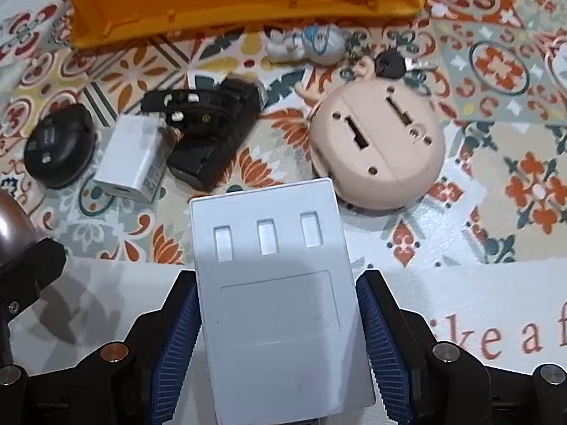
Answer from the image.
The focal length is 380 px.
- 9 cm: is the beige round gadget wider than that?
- No.
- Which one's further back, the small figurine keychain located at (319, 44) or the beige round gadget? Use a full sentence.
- Of the small figurine keychain located at (319, 44) and the beige round gadget, the one sitting further away is the small figurine keychain.
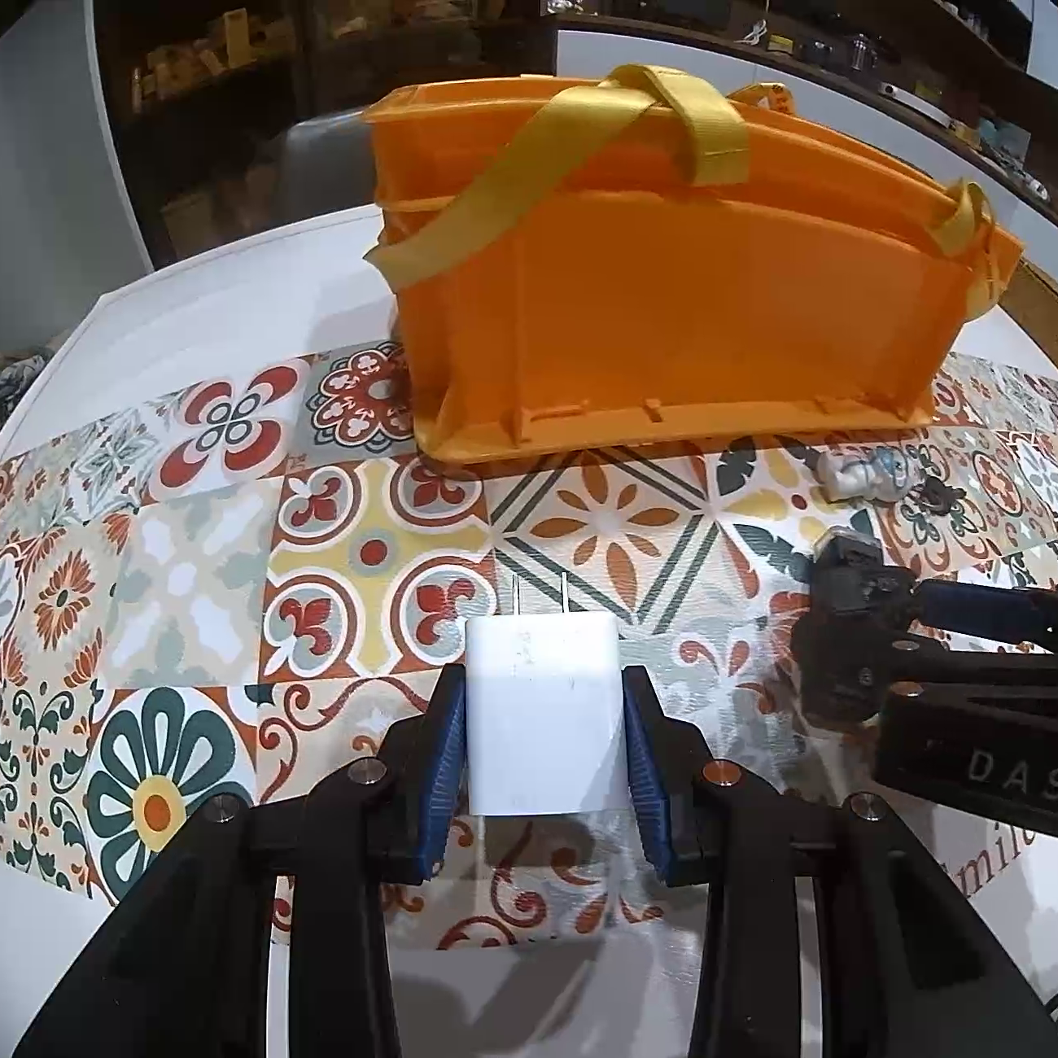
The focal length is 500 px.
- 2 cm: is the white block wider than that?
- Yes.
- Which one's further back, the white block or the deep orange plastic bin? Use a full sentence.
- Of the white block and the deep orange plastic bin, the one sitting further away is the deep orange plastic bin.
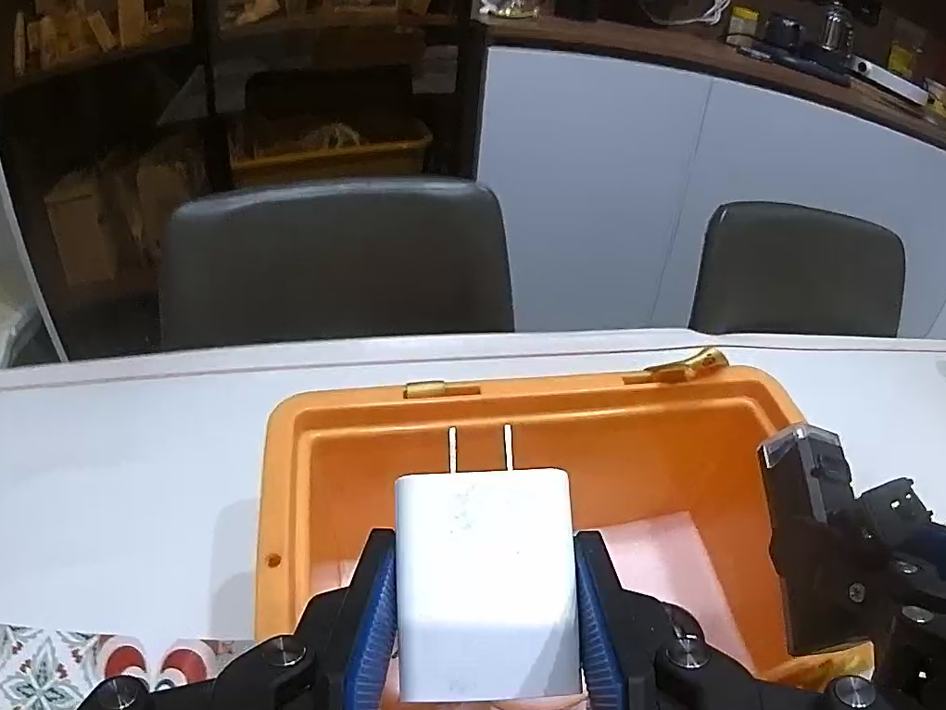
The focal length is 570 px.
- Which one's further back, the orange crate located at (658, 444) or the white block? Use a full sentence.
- Of the orange crate located at (658, 444) and the white block, the one sitting further away is the orange crate.
